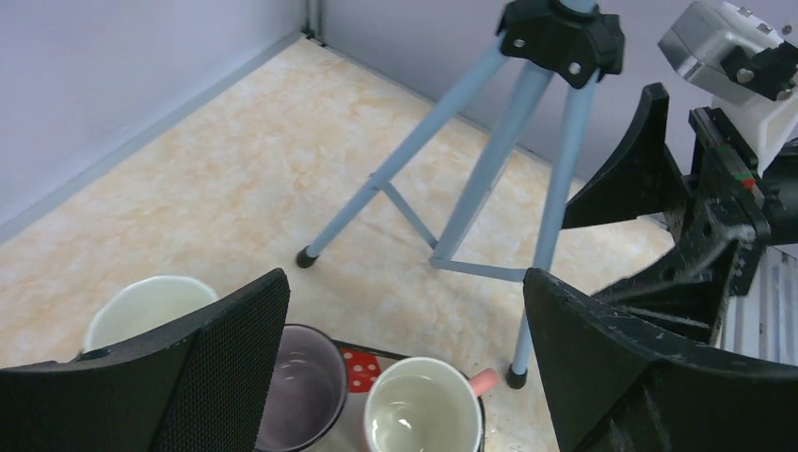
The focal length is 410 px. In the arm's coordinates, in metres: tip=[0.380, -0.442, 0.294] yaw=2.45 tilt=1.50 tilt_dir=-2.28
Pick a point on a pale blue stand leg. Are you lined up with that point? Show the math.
Pale blue stand leg: at (467, 87)
Where the gripper would land if lowered straight down: (370, 391)
Gap right in the picture ≈ 0.039 m
Gap up in the picture ≈ 0.139 m
Picture right, in the arm's axes = (cos(yaw), sin(yaw)) = (cos(2.45), sin(2.45)) = (-0.770, 0.638)
Picture up, in the arm's axes = (-sin(yaw), cos(yaw)) = (-0.638, -0.770)
Move = gap right × picture right + gap up × picture up = 0.039 × (-0.770, 0.638) + 0.139 × (-0.638, -0.770) = (-0.119, -0.082) m
Target = tip + move = (0.380, -0.442) + (-0.119, -0.082) = (0.261, -0.524) m
Distance to move = √((-0.119)² + (-0.082)²) = 0.145 m
Lined up (within 0.02 m)? 0.145 ≥ 0.02, so no
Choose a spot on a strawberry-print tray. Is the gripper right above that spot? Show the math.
Strawberry-print tray: at (370, 362)
Where the gripper would land if lowered straight down: (370, 391)
Gap right in the picture ≈ 0.005 m
Gap up in the picture ≈ 0.050 m
Picture right, in the arm's axes = (cos(yaw), sin(yaw)) = (cos(2.45), sin(2.45)) = (-0.770, 0.638)
Picture up, in the arm's axes = (-sin(yaw), cos(yaw)) = (-0.638, -0.770)
Move = gap right × picture right + gap up × picture up = 0.005 × (-0.770, 0.638) + 0.050 × (-0.638, -0.770) = (-0.036, -0.035) m
Target = tip + move = (0.380, -0.442) + (-0.036, -0.035) = (0.344, -0.477) m
Distance to move = √((-0.036)² + (-0.035)²) = 0.050 m
Lined up (within 0.02 m)? 0.050 ≥ 0.02, so no
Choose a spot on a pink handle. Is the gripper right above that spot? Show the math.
Pink handle: at (483, 381)
Where the gripper would land if lowered straight down: (370, 391)
Gap right in the picture ≈ 0.086 m
Gap up in the picture ≈ 0.013 m
Picture right, in the arm's axes = (cos(yaw), sin(yaw)) = (cos(2.45), sin(2.45)) = (-0.770, 0.638)
Picture up, in the arm's axes = (-sin(yaw), cos(yaw)) = (-0.638, -0.770)
Move = gap right × picture right + gap up × picture up = 0.086 × (-0.770, 0.638) + 0.013 × (-0.638, -0.770) = (-0.075, 0.045) m
Target = tip + move = (0.380, -0.442) + (-0.075, 0.045) = (0.305, -0.397) m
Distance to move = √((-0.075)² + 0.045²) = 0.087 m
Lined up (within 0.02 m)? 0.087 ≥ 0.02, so no
